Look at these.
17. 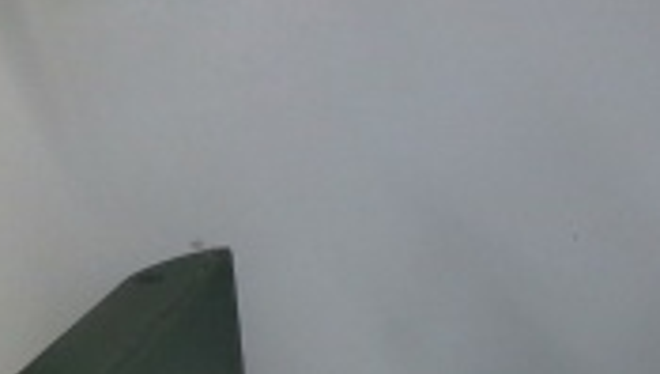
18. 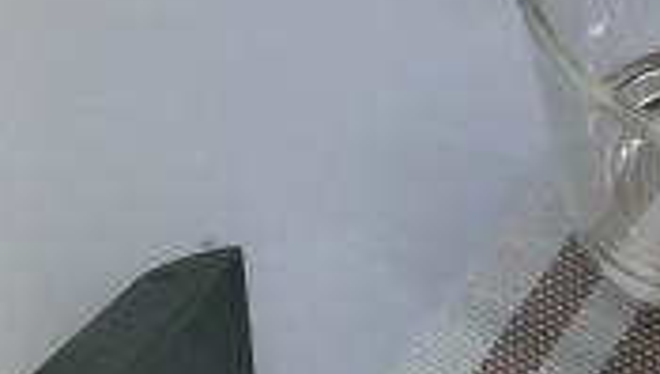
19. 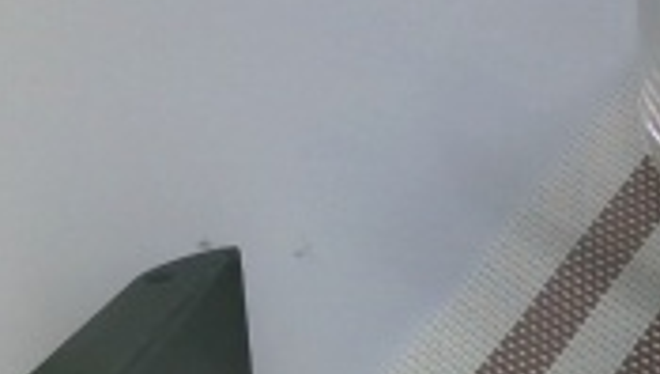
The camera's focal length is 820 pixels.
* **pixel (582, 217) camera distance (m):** 0.17
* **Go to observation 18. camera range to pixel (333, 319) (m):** 0.19
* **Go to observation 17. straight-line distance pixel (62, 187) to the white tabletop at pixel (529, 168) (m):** 0.09
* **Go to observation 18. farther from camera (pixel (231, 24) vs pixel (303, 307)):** pixel (231, 24)
